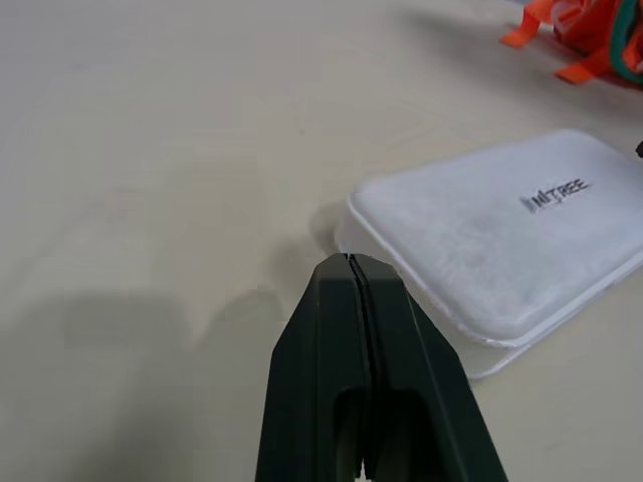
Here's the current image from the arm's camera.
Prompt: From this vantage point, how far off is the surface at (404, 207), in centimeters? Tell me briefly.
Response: The surface at (404, 207) lies at roughly 14.2 cm from the camera.

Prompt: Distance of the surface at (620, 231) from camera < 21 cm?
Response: yes

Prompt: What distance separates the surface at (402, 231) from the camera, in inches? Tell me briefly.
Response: The surface at (402, 231) lies at roughly 5.2 in from the camera.

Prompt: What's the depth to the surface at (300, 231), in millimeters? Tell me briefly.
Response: From the viewpoint of this photo, the surface at (300, 231) is 173 mm away.

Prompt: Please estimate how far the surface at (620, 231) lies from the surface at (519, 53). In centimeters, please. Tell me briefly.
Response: The 3D distance between the surface at (620, 231) and the surface at (519, 53) comes to 33.7 cm.

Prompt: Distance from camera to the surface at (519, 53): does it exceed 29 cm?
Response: yes

